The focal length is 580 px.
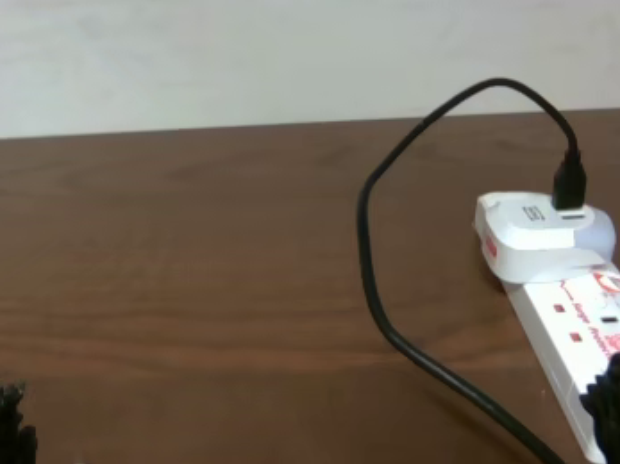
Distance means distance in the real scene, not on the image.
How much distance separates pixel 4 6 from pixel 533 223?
51.8 centimetres

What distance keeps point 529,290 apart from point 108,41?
454mm

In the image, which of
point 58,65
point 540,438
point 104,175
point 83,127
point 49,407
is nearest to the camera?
point 540,438

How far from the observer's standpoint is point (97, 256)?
0.421 metres

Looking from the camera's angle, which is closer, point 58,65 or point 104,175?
point 104,175

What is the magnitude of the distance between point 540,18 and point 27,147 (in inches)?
20.76

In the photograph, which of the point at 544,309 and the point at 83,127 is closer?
the point at 544,309

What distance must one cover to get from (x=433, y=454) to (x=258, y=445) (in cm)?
8.2

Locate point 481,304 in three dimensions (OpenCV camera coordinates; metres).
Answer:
(0.104, 0.044, 0.358)

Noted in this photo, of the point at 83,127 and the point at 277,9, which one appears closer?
the point at 277,9

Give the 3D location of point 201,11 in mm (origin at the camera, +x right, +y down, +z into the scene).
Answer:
(-105, -211, 543)

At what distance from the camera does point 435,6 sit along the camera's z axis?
0.539m

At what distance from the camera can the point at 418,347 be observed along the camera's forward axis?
0.330 m

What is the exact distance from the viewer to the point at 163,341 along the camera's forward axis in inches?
13.53

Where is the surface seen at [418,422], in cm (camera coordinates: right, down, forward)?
(5.3, 9.3, 28.9)

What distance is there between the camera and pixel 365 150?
1.789 feet

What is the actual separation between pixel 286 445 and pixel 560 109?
470mm

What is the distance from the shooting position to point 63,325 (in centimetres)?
35.8

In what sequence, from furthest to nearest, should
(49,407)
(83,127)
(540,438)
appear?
(83,127) → (49,407) → (540,438)

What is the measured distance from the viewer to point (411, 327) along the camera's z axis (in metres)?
0.345

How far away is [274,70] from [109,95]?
174mm

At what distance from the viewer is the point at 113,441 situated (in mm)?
286

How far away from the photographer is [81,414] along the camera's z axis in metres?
0.300
